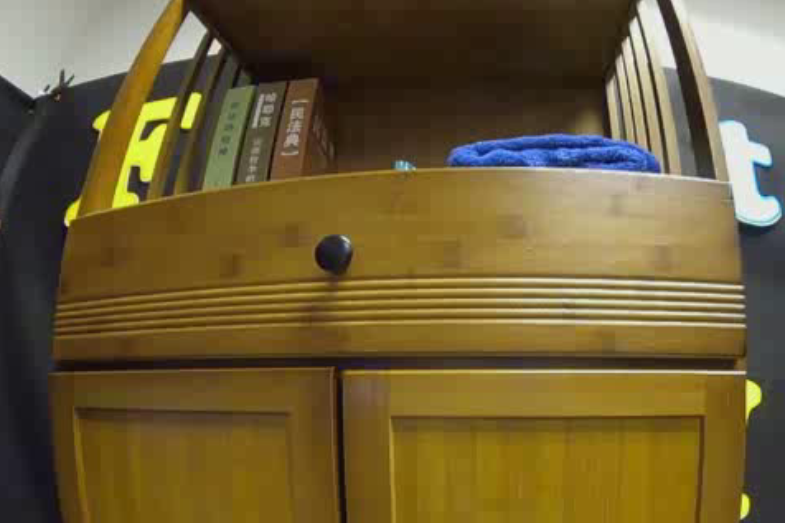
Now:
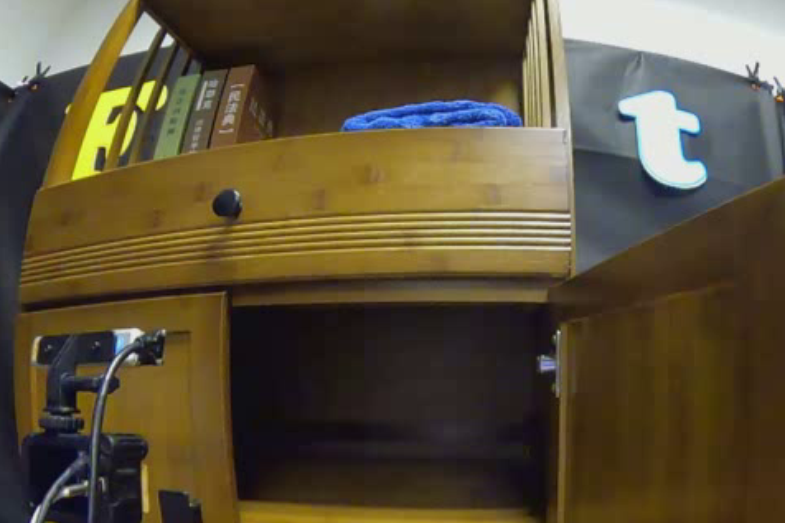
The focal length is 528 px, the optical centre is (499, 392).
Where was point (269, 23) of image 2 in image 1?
[329, 32]
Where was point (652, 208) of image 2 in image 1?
hidden
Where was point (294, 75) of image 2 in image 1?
[350, 91]
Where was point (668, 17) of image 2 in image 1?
[728, 40]
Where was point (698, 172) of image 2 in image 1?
[773, 208]
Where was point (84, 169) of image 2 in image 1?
[124, 194]
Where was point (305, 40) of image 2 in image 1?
[370, 53]
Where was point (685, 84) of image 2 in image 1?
[751, 113]
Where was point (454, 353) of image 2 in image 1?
hidden
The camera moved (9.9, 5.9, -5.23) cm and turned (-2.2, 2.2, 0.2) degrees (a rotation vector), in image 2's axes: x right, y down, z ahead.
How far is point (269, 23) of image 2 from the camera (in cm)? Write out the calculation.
Match in image 1: (329, 32)
Lens distortion: too large to triangulate
Estimated depth ≈ 56.5 cm
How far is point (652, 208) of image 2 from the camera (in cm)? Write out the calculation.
Match in image 1: hidden, so can't triangulate
Estimated depth ≈ 96.1 cm
